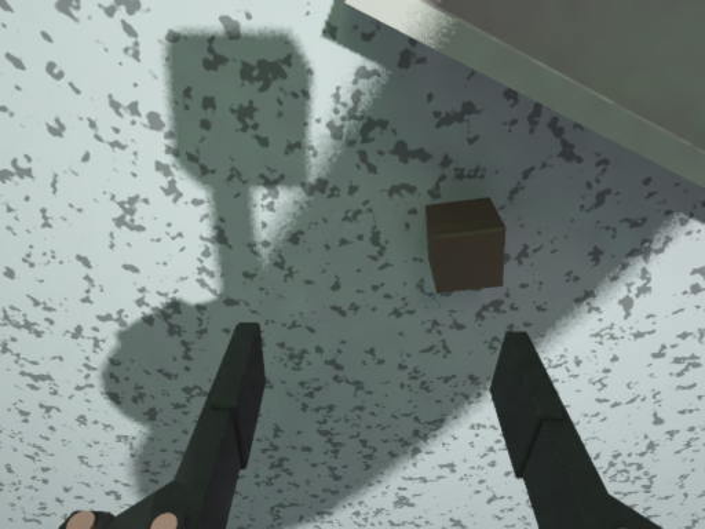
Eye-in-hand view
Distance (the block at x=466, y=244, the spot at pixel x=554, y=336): 0.100 m
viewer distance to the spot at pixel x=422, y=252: 0.212 m
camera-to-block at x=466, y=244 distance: 0.178 m
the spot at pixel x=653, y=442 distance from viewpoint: 0.292 m
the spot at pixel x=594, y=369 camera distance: 0.255 m
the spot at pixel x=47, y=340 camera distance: 0.244 m
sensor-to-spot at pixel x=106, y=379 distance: 0.261 m
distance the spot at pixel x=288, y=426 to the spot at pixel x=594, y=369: 0.180 m
